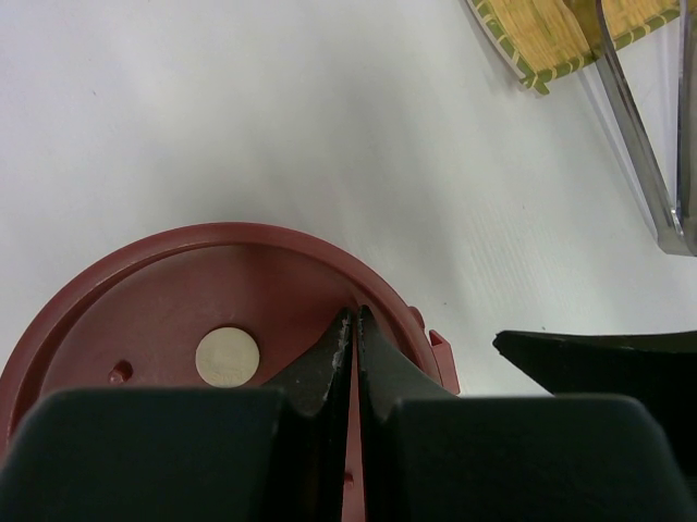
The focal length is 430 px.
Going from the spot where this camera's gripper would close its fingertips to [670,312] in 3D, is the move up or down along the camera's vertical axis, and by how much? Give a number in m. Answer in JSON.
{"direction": "down", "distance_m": 0.024}

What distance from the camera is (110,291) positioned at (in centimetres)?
13.5

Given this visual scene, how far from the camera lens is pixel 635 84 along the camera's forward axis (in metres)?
0.339

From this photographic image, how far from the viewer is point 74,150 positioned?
270 mm

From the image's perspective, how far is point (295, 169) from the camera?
0.296m

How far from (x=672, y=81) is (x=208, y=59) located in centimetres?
36.2

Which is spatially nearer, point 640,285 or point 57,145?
point 57,145

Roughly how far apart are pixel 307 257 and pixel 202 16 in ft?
0.749

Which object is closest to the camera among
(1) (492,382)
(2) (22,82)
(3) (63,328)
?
(3) (63,328)

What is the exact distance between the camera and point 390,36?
0.301 meters

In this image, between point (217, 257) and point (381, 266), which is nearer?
point (217, 257)

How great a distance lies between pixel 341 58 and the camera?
0.971ft

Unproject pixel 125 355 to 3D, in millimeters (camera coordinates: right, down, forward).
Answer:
(-75, 30, 139)

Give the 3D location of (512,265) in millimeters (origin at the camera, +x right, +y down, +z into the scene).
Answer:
(122, 3, 331)

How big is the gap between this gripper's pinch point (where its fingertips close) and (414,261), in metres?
0.174

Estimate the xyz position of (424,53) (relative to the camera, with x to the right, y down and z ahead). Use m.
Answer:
(0.050, -0.151, 0.306)

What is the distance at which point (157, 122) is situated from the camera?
27.8 centimetres

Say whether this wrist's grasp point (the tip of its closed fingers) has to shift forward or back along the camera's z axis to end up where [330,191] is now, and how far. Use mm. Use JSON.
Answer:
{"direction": "forward", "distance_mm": 152}

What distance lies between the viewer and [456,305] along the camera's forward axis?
0.325 m

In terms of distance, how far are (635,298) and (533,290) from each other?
9.6 cm

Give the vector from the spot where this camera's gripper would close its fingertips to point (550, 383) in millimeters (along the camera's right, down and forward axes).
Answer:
(94, 38, 50)

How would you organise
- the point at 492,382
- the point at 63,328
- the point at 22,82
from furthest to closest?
the point at 492,382
the point at 22,82
the point at 63,328

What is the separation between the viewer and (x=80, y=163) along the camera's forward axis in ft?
0.890

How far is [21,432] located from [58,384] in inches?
5.00

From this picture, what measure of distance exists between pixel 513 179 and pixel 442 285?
98mm

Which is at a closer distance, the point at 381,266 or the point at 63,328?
the point at 63,328

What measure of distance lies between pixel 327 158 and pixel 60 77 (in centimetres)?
17.5
